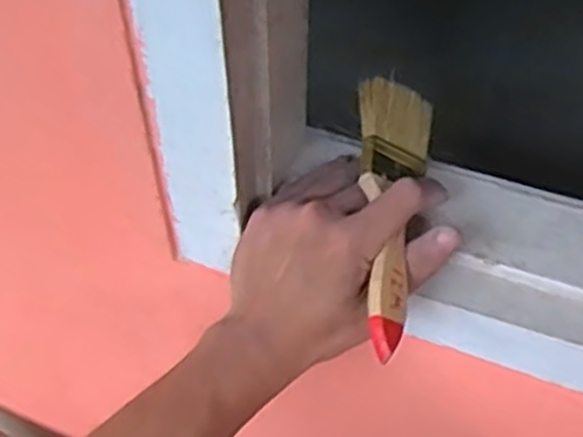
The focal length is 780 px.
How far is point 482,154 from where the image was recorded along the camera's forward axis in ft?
4.239

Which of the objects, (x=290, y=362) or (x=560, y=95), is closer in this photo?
(x=290, y=362)

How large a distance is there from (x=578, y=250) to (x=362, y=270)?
13.5 cm

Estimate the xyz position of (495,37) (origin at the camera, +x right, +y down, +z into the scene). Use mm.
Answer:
(363, -324, 1400)

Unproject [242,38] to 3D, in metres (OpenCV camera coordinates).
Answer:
(-0.023, -0.086, 0.371)

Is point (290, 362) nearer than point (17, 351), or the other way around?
point (290, 362)

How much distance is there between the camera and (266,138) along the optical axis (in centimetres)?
43.1

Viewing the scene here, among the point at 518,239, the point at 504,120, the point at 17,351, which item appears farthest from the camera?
the point at 504,120

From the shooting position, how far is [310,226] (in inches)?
16.64

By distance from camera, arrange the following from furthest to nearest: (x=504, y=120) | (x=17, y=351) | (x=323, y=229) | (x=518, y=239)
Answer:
(x=504, y=120), (x=17, y=351), (x=518, y=239), (x=323, y=229)

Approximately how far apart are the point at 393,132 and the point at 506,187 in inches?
3.35

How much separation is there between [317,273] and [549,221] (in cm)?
15.3

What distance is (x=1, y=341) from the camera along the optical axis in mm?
1029

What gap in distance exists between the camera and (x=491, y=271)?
45.4cm

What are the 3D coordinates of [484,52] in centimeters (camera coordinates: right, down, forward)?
(33.5, -28.9, 136.4)

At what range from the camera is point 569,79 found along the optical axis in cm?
141.0

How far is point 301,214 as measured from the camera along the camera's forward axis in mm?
428

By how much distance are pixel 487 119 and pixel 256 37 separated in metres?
0.986

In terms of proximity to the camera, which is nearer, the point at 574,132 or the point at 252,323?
the point at 252,323

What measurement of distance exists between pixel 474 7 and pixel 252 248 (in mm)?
1098

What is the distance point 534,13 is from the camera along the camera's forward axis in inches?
57.60

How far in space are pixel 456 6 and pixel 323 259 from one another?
1.089m

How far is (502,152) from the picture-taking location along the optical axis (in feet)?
4.296
